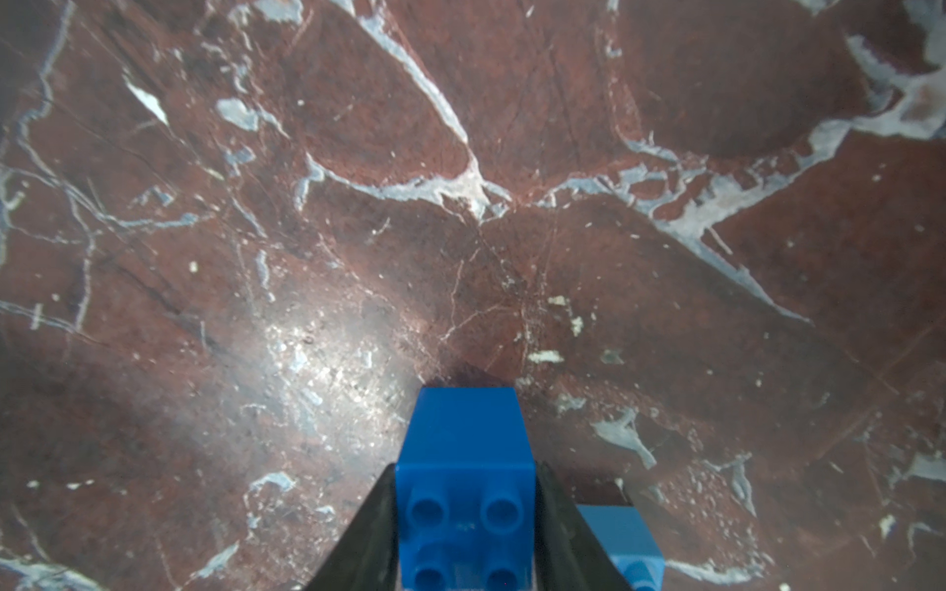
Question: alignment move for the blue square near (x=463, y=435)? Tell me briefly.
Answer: I'd say 1 mm left and 17 mm up.

